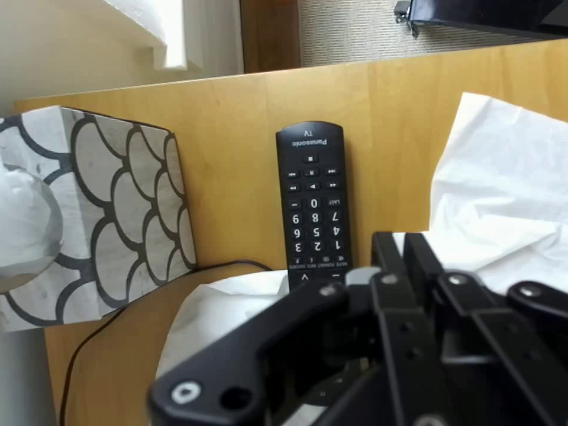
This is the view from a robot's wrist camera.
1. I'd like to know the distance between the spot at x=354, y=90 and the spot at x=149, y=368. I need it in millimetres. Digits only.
285
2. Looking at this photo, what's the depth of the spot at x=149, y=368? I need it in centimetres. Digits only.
37.7
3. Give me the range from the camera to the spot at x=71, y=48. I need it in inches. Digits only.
19.3
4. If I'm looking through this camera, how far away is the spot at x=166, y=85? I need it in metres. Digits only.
0.357
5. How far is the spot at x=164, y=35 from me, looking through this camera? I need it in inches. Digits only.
24.9
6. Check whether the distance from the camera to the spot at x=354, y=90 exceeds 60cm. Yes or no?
no
